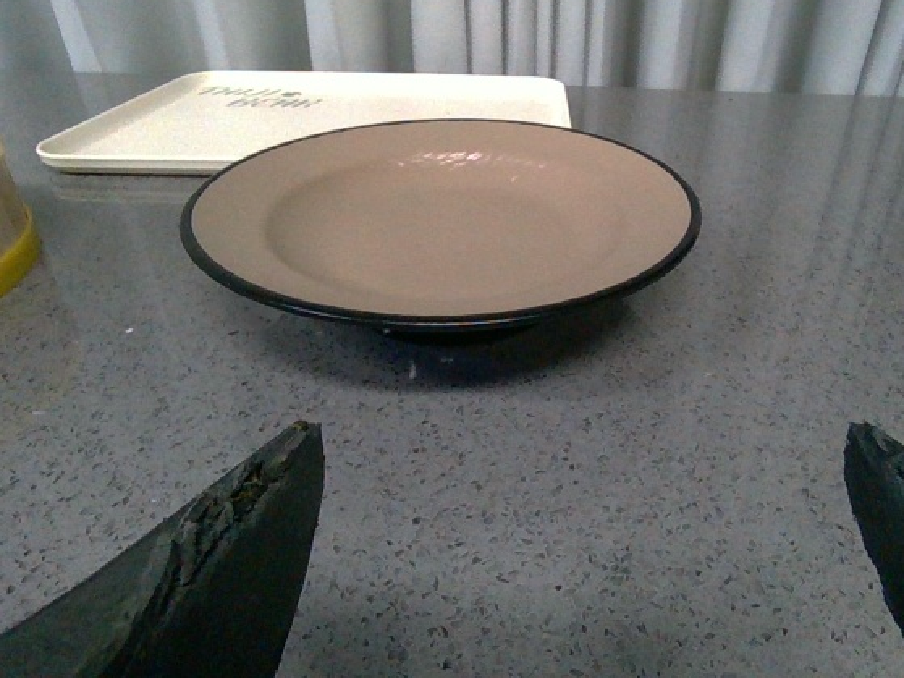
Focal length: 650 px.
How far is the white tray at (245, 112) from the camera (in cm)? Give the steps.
True size ≈ 43.7 cm
Edge pixels: (38, 144), (548, 78)
Apparent size = √((548 − 38)² + (144 − 78)²) = 514 px
Distance = focal length × true size ÷ apparent size = 650 × 43.7 ÷ 514 = 55.3 cm
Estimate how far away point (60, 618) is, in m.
0.06
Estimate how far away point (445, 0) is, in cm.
65.5
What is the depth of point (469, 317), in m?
0.21
